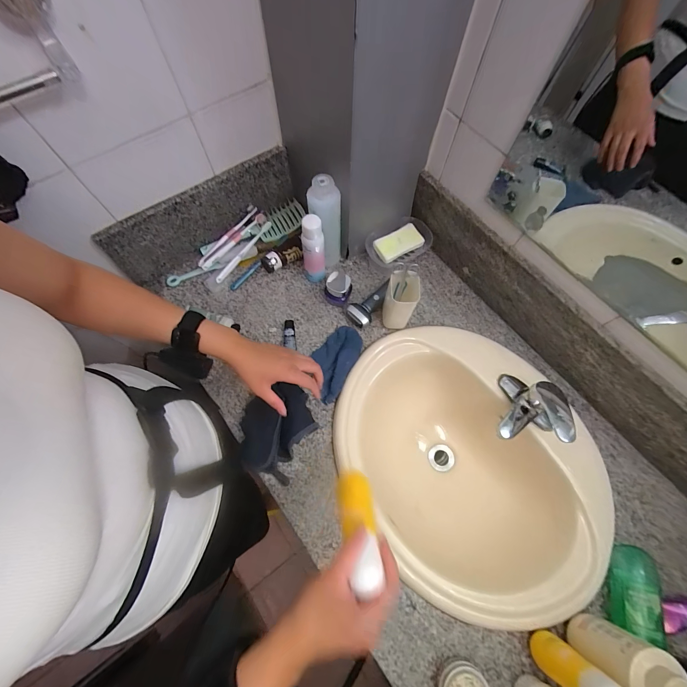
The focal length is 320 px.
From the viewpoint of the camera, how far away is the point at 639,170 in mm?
802

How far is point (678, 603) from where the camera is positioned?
1.628 ft

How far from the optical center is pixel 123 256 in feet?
2.024

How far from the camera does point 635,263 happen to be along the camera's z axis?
440 millimetres

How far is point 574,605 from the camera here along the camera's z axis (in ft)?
1.636

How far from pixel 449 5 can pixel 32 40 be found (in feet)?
1.609

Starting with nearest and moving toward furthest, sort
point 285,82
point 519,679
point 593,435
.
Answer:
point 519,679
point 593,435
point 285,82

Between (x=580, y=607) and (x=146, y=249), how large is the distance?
0.981 meters

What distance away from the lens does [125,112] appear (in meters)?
0.485

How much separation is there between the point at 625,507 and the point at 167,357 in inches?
31.96

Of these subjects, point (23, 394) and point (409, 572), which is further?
point (409, 572)

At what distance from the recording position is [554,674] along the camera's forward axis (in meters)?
0.438

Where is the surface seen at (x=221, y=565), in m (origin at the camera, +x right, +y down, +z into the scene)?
(-0.245, 0.445, 0.643)

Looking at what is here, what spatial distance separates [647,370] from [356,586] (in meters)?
0.548

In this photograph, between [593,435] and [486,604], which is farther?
[593,435]

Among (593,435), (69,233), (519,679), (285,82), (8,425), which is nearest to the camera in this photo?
(8,425)

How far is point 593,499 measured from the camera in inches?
22.18

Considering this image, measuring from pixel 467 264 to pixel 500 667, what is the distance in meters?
0.695

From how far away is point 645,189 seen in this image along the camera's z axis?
0.823 meters

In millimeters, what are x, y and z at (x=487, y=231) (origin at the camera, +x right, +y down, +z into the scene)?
(271, -213, 605)

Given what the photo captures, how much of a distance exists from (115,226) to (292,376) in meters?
0.428

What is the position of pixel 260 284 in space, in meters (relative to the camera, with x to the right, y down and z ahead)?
(-0.185, -0.132, 0.713)

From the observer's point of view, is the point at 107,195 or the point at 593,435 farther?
the point at 593,435
